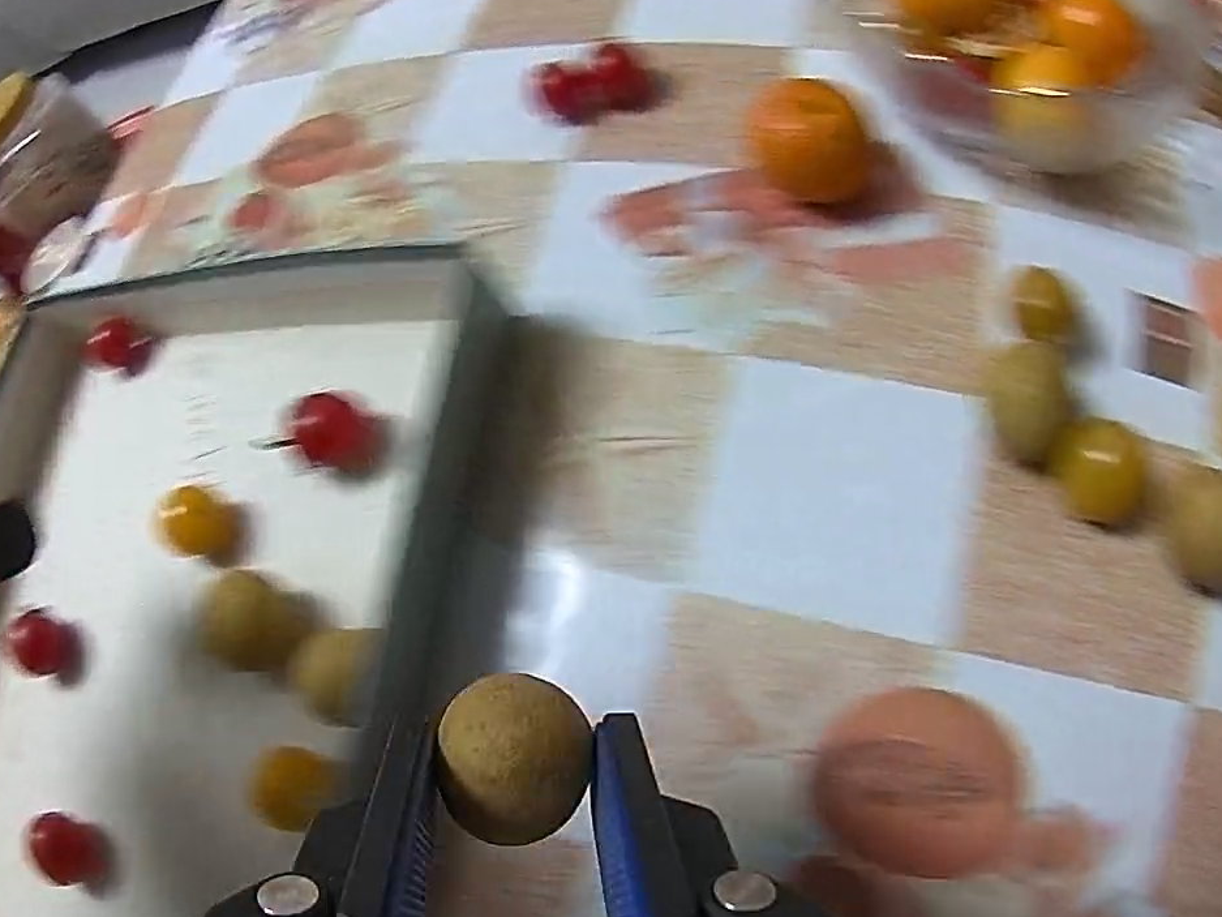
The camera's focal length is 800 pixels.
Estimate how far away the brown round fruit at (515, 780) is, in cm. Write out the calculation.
Real span ≈ 2.6 cm
Endpoints: (515, 673), (515, 844)
Apparent span = 844 − 673 = 171 px
Depth = focal length × real span ÷ apparent span = 800 × 2.6 ÷ 171 = 12.2 cm
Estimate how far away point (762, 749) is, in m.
0.17
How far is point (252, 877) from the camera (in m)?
0.20
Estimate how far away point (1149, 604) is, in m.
0.14
